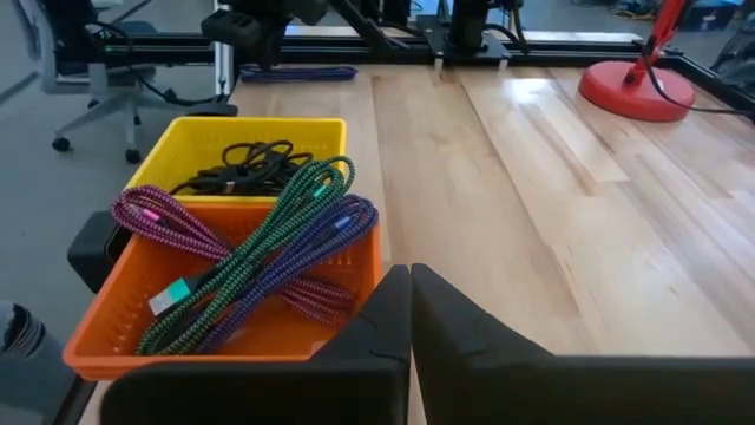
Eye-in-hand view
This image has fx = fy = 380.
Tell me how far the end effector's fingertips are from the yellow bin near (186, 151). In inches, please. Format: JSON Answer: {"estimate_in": 11.7}
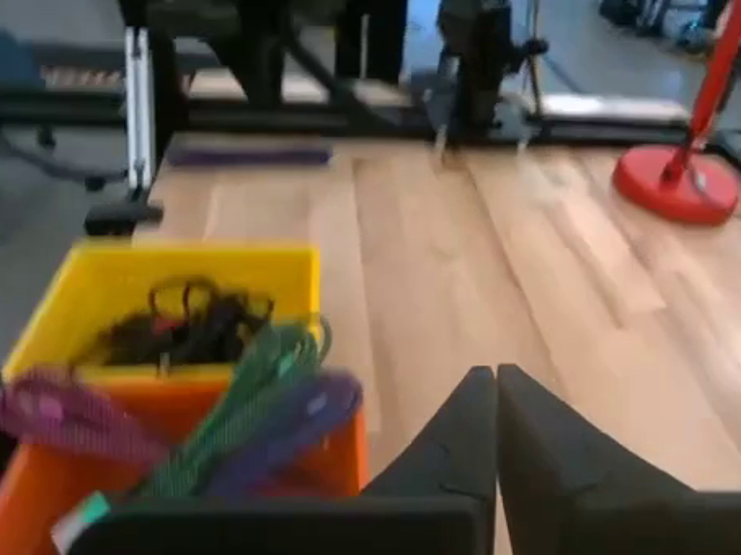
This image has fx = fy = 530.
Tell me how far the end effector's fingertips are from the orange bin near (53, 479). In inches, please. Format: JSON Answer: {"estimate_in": 9.7}
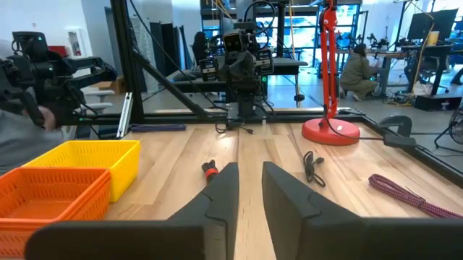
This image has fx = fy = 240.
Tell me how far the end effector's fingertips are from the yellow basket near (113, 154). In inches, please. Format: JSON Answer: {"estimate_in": 16.8}
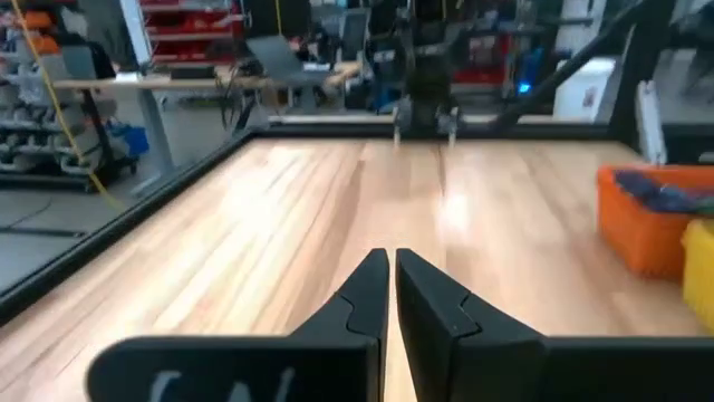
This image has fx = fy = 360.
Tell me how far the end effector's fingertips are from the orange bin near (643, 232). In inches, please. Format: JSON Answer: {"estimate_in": 12.4}
